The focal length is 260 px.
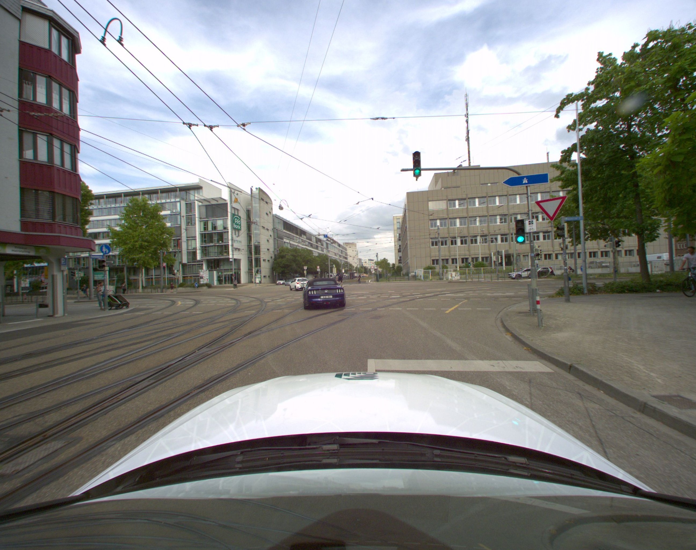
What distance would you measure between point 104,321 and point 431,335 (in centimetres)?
1244

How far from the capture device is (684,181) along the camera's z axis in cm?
652

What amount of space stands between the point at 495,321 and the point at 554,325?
158cm

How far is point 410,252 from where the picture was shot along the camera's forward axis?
65494mm

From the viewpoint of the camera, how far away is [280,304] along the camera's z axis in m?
14.0

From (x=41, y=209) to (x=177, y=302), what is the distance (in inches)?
318

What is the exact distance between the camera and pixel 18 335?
802 cm

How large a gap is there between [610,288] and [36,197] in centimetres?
2820

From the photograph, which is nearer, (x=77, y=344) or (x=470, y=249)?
(x=77, y=344)

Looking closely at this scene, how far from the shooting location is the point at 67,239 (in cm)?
1250

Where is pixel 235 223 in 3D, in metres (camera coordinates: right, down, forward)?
(-28.92, -12.28, 64.23)

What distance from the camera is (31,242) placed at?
1164cm

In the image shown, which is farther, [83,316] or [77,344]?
[83,316]

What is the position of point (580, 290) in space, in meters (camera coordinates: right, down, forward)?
(11.67, 0.87, 13.33)

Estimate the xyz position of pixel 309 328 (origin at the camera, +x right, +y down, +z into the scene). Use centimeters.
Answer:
(-121, 150, 718)

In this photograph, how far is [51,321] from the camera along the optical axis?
448 inches

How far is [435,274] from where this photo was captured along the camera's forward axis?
52.3 metres

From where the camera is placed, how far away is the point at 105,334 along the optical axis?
7.60 metres

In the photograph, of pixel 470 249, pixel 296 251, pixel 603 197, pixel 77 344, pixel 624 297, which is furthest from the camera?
pixel 296 251

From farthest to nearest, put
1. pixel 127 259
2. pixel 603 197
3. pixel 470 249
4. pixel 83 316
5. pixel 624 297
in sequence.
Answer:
pixel 470 249
pixel 127 259
pixel 603 197
pixel 83 316
pixel 624 297

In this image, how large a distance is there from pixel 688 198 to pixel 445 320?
748cm

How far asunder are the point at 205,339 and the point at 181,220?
7375 cm
